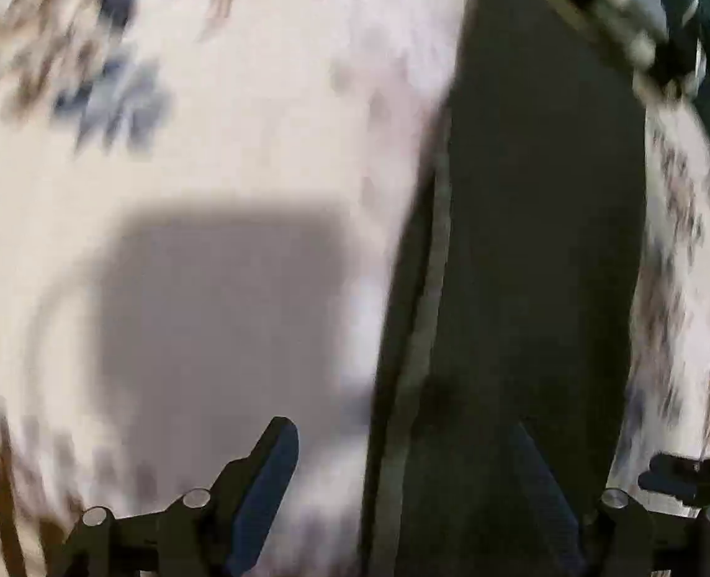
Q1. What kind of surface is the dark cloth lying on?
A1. Pale fabric with a floral print

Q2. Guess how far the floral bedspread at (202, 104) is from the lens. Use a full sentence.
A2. The z-distance from the camera to the floral bedspread at (202, 104) is 0.141 m.

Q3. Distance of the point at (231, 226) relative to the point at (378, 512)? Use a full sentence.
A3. The point at (231, 226) lies at a distance from the point at (378, 512) of about 0.137 m.

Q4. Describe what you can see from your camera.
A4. A long piece of dark cloth lies across a pale fabric with a floral pattern, and a soft shadow falls to the left of it. My black gripper fingers show at the bottom, and some partly visible objects sit near the right edge. The picture is slightly blurry.

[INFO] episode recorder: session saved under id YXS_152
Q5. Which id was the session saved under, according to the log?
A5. The session was saved under id YXS_152.

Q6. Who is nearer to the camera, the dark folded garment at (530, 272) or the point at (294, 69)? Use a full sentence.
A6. Between the dark folded garment at (530, 272) and the point at (294, 69), the lens is nearest to the point at (294, 69).

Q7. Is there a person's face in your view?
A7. No, there is no face in view.

